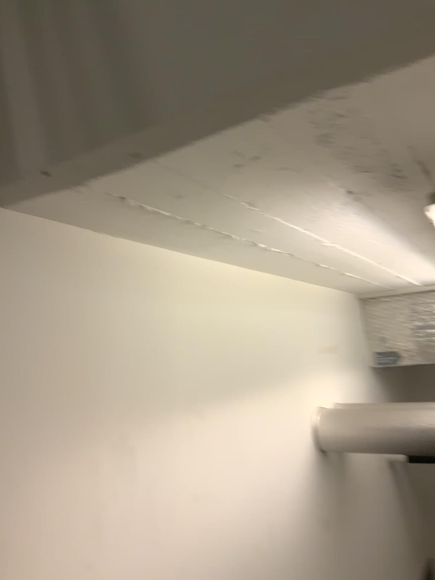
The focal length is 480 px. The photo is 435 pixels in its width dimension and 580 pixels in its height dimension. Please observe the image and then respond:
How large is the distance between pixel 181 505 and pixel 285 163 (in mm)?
736

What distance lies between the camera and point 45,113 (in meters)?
0.65

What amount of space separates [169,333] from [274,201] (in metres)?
0.42

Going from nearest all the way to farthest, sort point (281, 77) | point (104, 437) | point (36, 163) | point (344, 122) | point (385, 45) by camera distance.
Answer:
point (385, 45), point (281, 77), point (344, 122), point (36, 163), point (104, 437)

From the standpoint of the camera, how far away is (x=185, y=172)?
62cm

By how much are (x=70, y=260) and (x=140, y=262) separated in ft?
0.64

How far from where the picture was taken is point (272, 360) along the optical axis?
151cm

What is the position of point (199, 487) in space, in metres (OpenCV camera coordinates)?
(-0.04, 0.45, 1.07)

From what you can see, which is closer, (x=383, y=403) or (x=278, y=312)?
(x=278, y=312)

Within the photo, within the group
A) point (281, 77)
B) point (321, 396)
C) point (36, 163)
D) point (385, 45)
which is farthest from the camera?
point (321, 396)

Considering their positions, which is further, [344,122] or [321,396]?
[321,396]

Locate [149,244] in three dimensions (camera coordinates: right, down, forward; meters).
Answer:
(-0.14, -0.08, 1.01)

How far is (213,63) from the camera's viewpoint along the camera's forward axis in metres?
0.52

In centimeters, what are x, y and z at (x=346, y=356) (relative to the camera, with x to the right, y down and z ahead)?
(59, 33, 221)

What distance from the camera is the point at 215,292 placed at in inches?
48.7

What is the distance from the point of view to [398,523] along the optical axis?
260cm

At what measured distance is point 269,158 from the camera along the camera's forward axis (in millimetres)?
604

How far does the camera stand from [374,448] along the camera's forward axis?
1.63 m

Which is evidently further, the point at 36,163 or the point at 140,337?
the point at 140,337

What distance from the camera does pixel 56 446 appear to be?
29.6 inches

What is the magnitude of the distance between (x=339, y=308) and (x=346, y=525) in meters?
0.90

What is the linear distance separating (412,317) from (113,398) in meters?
1.77

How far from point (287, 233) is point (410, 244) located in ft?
1.29
